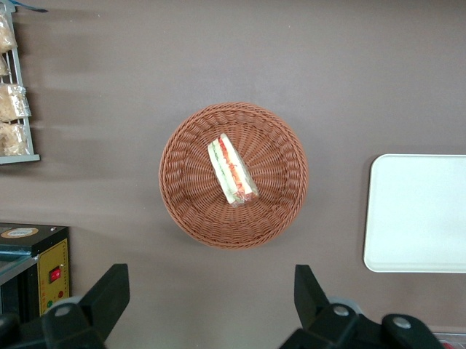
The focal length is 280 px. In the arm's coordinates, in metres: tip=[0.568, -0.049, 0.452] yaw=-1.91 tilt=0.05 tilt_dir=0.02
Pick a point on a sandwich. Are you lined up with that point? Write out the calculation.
Sandwich: pixel (233, 171)
Going straight down, the gripper lands at: (230, 186)
Offset right in the image ≈ 0.004 m
Offset up in the image ≈ 0.025 m
Image right, in the arm's axes = (cos(yaw), sin(yaw)) = (cos(-1.91), sin(-1.91)) = (-0.333, -0.943)
Image up, in the arm's axes = (-sin(yaw), cos(yaw)) = (0.943, -0.333)
Move = offset right · image right + offset up · image up = 0.004 · (-0.333, -0.943) + 0.025 · (0.943, -0.333) = (0.022, -0.012) m
New position = tip + move = (0.568, -0.049) + (0.022, -0.012) = (0.590, -0.061) m
Length of the move = √(0.022² + (-0.012)²) = 0.025 m
Lined up (within 0.02 m)? 0.025 ≥ 0.02, so no
